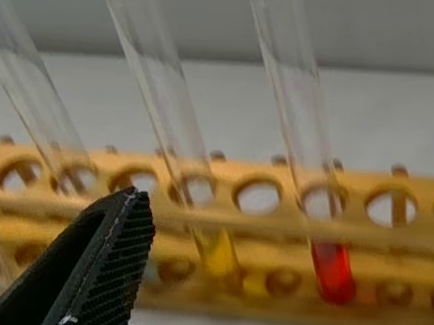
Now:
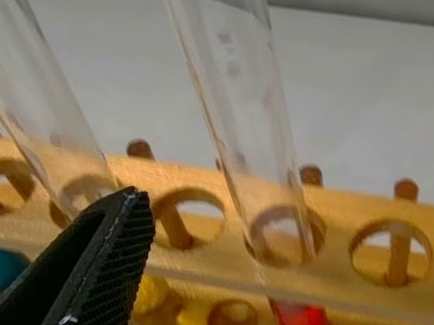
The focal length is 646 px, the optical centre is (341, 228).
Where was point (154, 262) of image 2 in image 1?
[239, 221]
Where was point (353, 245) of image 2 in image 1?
[366, 202]
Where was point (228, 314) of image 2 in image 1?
[279, 280]
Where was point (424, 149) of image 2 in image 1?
[415, 161]
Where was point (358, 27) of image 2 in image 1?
[359, 76]
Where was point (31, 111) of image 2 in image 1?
[172, 122]
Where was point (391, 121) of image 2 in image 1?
[389, 142]
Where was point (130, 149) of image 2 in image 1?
[212, 158]
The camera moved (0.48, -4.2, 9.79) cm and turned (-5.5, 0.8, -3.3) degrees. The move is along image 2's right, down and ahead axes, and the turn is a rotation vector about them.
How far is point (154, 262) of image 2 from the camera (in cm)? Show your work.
Same point in image 1: (239, 221)
Lens distortion: small
Without the rotation = (239, 221) rotated by (5.5, -0.8, 3.3) degrees = (231, 152)
Parallax in y = 152 - 262 = -110 px
Pixels from centre = 152 - 228 = -76 px
Depth = (focal length * move down - pixels from centre * move ahead) / parallax = (646 * (-4.2) - (-76) * 9.79) / (-110) = (-2713.2 - (-744.04)) / (-110) = -1969.16 / (-110) = 17.9 cm
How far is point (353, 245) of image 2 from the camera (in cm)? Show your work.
Same point in image 1: (366, 202)
Lens distortion: small
Without the rotation = (366, 202) rotated by (5.5, -0.8, 3.3) degrees = (360, 141)
Parallax in y = 141 - 245 = -104 px
Pixels from centre = 141 - 228 = -87 px
Depth = (focal length * move down - pixels from centre * move ahead) / parallax = (646 * (-4.2) - (-87) * 9.79) / (-104) = (-2713.2 - (-851.73)) / (-104) = -1861.47 / (-104) = 17.9 cm
